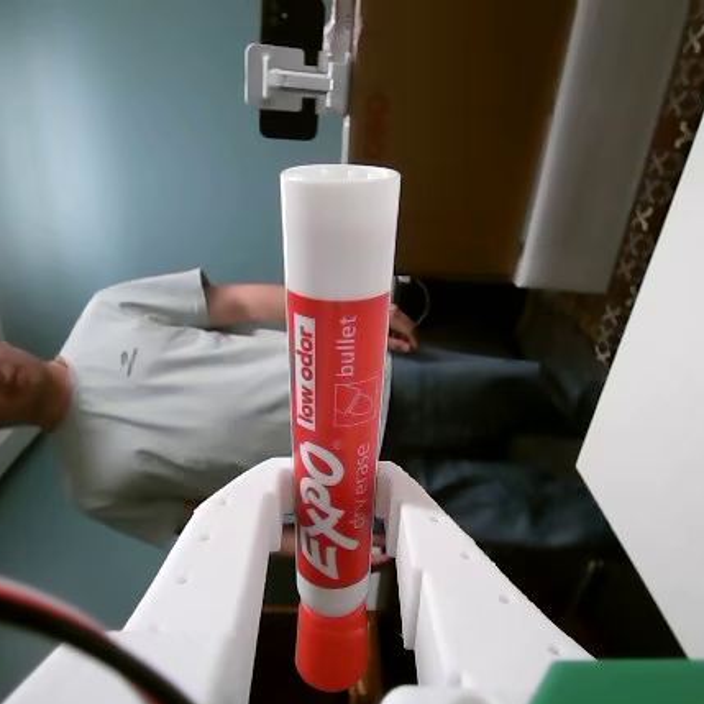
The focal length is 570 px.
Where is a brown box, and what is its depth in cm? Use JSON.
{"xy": [457, 81], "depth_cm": 71.6}
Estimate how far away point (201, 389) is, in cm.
90.7
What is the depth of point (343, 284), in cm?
11.1
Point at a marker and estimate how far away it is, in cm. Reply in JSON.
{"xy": [353, 296], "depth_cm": 11.3}
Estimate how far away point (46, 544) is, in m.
2.977
